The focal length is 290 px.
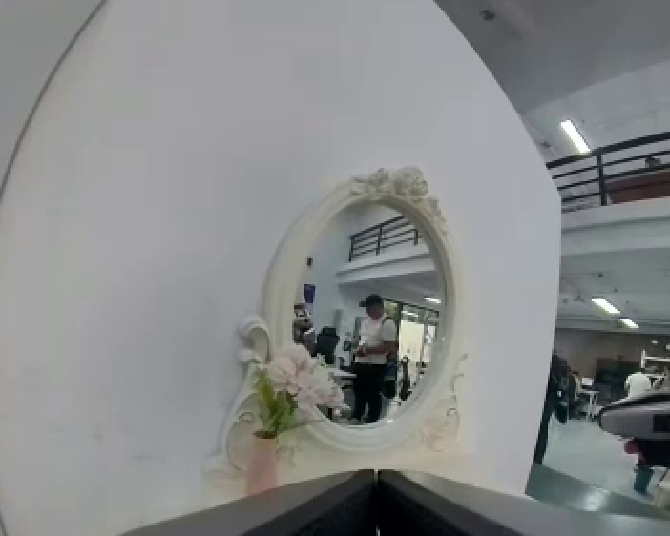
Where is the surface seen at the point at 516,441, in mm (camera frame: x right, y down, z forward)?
(751, 705, 909)

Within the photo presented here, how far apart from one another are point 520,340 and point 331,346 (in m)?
0.796

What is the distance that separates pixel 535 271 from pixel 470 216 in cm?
48.1

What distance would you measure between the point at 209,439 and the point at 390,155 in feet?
2.559

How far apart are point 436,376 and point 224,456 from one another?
0.560 meters

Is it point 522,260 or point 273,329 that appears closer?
point 273,329

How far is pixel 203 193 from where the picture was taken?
0.553 metres

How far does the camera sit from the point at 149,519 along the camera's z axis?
0.403 m

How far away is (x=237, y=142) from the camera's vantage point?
591mm

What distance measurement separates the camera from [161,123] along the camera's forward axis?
0.533 metres

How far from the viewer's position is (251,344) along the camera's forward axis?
0.533 m

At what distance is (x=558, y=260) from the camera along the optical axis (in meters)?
1.186

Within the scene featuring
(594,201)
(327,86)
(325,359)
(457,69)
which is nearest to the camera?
(325,359)

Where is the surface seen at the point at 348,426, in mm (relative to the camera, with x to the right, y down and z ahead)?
(24, 364, 600)

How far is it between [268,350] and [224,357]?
0.091 meters

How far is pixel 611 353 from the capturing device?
14.216ft

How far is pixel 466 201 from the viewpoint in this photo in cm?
85.7

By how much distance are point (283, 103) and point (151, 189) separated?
334 mm

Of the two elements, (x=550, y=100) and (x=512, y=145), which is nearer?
(x=512, y=145)

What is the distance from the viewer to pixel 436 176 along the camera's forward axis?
809 mm

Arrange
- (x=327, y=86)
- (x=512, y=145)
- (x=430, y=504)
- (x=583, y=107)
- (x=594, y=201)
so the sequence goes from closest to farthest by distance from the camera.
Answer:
(x=430, y=504), (x=327, y=86), (x=512, y=145), (x=594, y=201), (x=583, y=107)

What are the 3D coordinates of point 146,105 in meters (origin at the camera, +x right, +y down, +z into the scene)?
(-0.377, -0.334, 0.523)

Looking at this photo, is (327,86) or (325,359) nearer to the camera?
(325,359)
